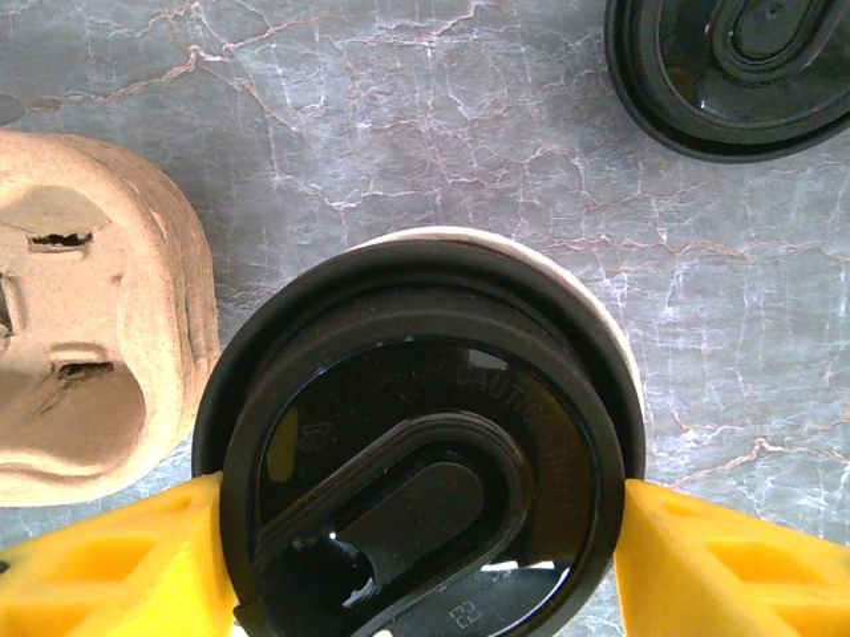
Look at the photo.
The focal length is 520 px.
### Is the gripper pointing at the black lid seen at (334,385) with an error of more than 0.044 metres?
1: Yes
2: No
2

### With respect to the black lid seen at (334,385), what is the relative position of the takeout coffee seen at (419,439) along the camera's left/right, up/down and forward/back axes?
Right: 0.014 metres, down: 0.009 metres, back: 0.001 metres.

